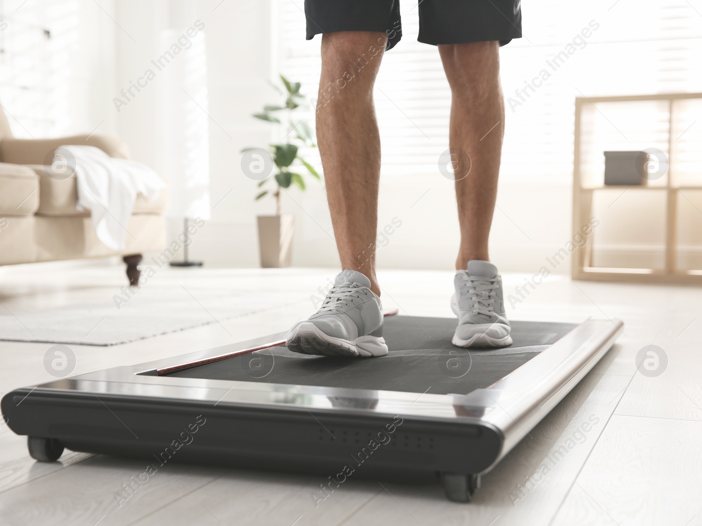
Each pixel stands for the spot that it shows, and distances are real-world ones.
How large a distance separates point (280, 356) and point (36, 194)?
67.8 inches

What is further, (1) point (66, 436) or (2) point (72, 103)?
(2) point (72, 103)

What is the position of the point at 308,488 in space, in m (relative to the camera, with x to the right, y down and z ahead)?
(-0.04, 0.22, 0.74)

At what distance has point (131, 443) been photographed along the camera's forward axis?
2.62 ft

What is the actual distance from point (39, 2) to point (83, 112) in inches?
28.0

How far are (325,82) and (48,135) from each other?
370 centimetres

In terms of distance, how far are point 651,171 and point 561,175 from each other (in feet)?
2.49

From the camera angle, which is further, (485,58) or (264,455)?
(485,58)

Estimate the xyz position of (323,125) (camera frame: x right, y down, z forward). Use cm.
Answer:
(-5, -23, 125)

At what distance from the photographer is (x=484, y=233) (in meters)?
1.38

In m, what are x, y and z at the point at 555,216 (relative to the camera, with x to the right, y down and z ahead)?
(1.21, -0.28, 4.37)

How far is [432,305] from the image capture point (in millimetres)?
2543

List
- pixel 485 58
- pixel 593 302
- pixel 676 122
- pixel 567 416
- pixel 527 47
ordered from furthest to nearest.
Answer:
pixel 527 47, pixel 676 122, pixel 593 302, pixel 485 58, pixel 567 416

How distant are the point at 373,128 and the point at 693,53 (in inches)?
139

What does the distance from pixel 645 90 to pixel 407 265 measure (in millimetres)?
1733

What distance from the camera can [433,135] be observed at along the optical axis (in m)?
4.63

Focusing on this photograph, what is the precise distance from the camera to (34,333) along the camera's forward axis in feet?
6.03

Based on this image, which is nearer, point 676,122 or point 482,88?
point 482,88

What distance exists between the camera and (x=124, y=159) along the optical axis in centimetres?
329

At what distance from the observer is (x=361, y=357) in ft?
3.80

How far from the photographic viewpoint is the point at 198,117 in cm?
485

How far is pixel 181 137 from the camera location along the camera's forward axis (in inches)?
188

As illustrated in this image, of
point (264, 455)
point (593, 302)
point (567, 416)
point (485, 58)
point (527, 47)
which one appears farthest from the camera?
point (527, 47)
